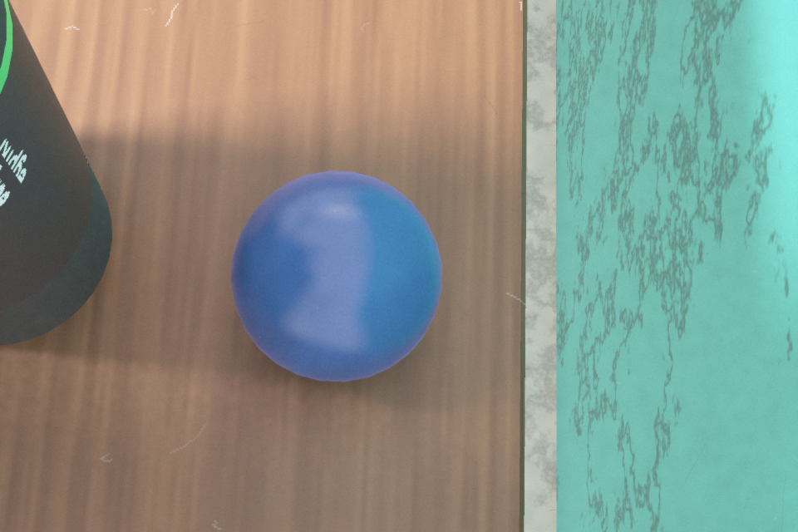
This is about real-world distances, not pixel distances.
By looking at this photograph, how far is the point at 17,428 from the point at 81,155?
0.316ft

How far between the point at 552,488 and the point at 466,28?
787 millimetres

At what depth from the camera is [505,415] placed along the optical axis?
41.5 cm

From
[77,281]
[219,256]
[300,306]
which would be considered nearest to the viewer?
[300,306]

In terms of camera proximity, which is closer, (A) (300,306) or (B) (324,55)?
(A) (300,306)

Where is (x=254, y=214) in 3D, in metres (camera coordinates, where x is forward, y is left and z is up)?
(0.380, 0.045, 0.016)

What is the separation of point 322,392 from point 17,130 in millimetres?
152

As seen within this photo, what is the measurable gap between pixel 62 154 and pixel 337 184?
0.081 metres

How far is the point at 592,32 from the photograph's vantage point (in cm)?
111.5

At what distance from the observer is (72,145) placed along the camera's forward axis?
0.358 m

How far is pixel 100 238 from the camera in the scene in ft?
1.326

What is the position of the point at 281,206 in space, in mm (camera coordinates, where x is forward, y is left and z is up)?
(370, 35, 18)

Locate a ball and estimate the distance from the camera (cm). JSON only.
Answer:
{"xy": [336, 276], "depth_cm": 35.7}

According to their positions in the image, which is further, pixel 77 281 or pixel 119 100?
pixel 119 100

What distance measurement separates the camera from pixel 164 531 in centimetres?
39.8

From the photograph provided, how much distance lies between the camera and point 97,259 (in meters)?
0.408

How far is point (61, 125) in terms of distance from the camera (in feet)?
1.124

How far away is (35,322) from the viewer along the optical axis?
39.9cm
